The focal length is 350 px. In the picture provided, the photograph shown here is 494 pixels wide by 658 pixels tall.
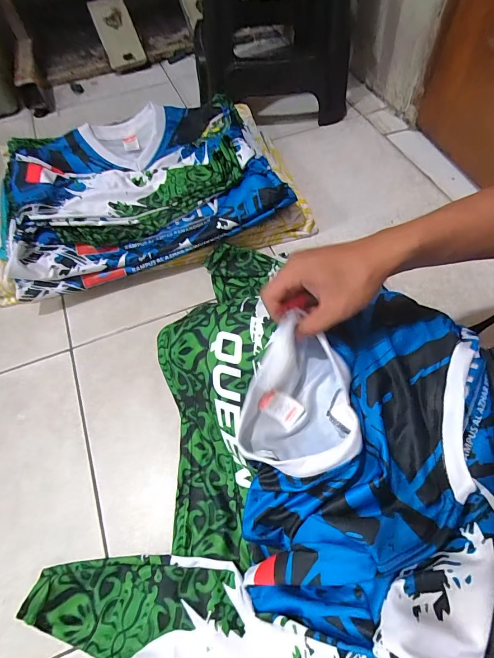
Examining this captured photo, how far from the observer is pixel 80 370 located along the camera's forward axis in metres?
0.56

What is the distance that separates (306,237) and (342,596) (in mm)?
569

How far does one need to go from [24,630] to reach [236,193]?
66.6 centimetres

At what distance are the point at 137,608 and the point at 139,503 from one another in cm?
11.2

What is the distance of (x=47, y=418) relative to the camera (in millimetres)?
526

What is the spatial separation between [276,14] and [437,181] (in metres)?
0.60

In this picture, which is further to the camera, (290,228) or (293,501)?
(290,228)

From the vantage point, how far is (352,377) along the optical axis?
0.38 metres

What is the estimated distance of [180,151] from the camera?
2.332 feet

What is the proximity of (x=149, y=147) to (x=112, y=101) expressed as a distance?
1.448 feet

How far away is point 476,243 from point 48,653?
0.62 meters

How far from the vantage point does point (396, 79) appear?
824 mm

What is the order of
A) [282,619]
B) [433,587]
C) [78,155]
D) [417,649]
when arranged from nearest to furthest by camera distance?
[417,649] → [433,587] → [282,619] → [78,155]

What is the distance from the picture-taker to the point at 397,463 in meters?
0.35

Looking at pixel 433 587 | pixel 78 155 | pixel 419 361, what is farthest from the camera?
pixel 78 155

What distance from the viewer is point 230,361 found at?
16.47 inches

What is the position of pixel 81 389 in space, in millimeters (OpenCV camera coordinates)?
(-258, 94, 546)

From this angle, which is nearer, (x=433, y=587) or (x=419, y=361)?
(x=433, y=587)

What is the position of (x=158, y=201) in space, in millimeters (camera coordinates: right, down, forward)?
(-166, -239, 668)

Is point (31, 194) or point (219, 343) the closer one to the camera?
point (219, 343)

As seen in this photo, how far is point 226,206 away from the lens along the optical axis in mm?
618

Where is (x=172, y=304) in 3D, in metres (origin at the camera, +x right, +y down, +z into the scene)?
(-0.132, -0.043, 0.624)

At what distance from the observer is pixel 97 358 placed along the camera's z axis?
0.57m
